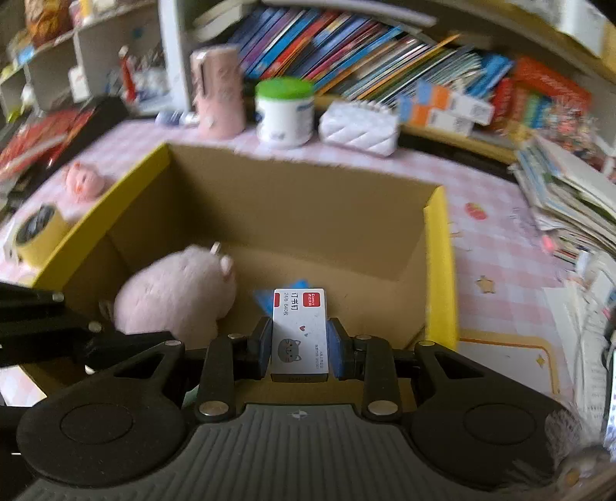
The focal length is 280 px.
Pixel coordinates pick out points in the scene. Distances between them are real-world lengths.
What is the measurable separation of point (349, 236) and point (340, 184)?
0.174 ft

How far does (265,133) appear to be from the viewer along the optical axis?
0.435 metres

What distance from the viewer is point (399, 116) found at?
460 millimetres

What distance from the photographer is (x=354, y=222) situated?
0.234m

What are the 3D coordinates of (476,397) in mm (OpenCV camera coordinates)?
(44, 34, 54)

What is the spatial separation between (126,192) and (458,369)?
0.239 m

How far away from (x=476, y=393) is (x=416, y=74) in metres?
0.563

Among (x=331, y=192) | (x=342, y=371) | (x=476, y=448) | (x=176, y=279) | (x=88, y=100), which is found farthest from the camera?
(x=88, y=100)

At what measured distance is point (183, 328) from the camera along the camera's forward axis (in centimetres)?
17.6

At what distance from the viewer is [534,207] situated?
322mm

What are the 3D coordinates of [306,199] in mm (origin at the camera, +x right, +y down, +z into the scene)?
(8, -46, 232)

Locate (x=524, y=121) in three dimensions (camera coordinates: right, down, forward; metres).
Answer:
(0.513, -0.302, 0.443)

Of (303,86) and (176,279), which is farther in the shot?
(303,86)

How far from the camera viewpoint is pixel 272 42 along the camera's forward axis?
459 mm

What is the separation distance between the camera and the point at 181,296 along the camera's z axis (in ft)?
0.598

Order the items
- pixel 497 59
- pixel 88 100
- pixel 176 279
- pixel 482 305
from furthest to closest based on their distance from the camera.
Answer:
pixel 88 100
pixel 497 59
pixel 482 305
pixel 176 279

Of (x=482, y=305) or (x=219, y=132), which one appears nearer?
(x=482, y=305)

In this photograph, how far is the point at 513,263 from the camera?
29.8 cm

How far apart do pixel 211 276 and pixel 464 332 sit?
23.5cm

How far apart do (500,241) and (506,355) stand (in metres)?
0.173

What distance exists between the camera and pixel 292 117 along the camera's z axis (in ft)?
1.336

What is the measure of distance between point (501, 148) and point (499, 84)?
0.134 meters

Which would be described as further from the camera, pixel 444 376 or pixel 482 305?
pixel 482 305
